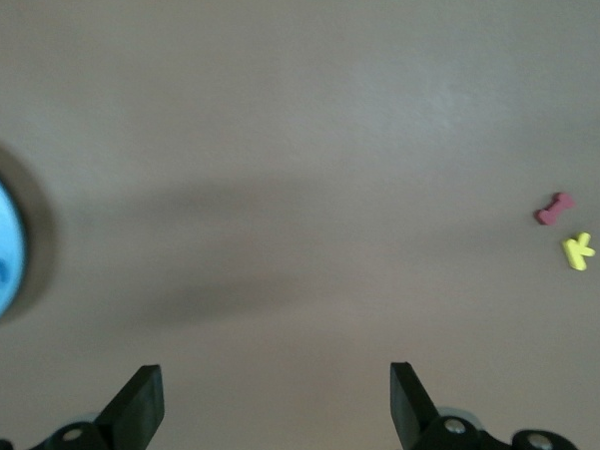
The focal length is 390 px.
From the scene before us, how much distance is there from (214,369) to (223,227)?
148mm

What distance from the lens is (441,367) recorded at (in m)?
0.395

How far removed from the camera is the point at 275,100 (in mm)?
345

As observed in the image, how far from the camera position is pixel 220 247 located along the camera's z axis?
14.53 inches

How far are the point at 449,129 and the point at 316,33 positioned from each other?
5.77 inches

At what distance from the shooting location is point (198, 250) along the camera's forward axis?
14.55 inches

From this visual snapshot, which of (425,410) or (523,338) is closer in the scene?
(425,410)

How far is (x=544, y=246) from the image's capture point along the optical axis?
0.374 meters

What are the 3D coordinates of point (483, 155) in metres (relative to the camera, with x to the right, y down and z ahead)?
(0.171, -0.065, 0.357)

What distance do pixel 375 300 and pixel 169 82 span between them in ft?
0.919

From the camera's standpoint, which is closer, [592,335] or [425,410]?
[425,410]

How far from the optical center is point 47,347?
15.22 inches

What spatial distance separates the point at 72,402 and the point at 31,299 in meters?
0.117

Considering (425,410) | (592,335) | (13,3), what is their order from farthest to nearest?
(592,335) > (13,3) > (425,410)

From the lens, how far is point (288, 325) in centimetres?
38.5

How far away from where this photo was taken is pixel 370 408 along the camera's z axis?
15.84 inches

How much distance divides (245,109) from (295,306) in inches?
7.59

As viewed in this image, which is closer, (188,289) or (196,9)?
(196,9)

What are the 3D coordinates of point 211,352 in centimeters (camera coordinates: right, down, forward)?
(-9.0, 12.9, 38.9)

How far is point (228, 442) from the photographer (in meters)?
0.409

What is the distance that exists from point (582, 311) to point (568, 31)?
268mm

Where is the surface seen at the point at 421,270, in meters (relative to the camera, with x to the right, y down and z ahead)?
(0.119, 0.045, 0.376)

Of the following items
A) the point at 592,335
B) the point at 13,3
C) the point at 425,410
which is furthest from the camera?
the point at 592,335
